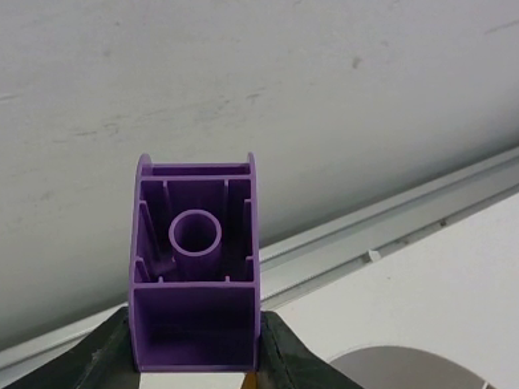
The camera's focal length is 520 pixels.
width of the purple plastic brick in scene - 3.2 centimetres
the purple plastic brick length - 5.4 centimetres
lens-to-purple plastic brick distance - 12.3 centimetres
